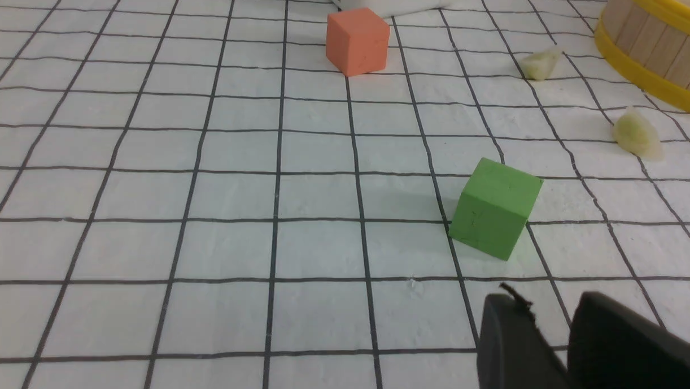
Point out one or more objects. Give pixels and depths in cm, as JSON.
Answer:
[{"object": "green dumplings", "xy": [540, 64], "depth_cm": 42.6}, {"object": "green cube", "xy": [495, 207], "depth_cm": 25.8}]

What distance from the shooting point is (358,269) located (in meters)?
0.266

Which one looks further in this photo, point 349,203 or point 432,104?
point 432,104

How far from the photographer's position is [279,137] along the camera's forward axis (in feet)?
1.111

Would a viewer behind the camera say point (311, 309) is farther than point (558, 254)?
No

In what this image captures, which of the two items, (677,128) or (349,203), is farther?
(677,128)

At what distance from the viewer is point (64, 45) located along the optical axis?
39.5cm

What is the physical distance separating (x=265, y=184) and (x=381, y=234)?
77mm

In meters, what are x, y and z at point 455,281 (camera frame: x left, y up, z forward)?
(-0.058, -0.046, 0.267)

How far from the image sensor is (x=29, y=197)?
28.3 cm

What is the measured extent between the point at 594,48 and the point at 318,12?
0.256 meters

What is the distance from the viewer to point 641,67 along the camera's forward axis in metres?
0.421

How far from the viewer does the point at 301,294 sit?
0.826 feet

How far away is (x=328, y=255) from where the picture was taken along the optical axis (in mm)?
271

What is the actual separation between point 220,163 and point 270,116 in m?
0.058

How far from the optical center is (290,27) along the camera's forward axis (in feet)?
1.478

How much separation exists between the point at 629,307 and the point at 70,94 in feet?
1.211

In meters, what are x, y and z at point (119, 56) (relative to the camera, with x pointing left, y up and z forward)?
(0.170, 0.104, 0.391)
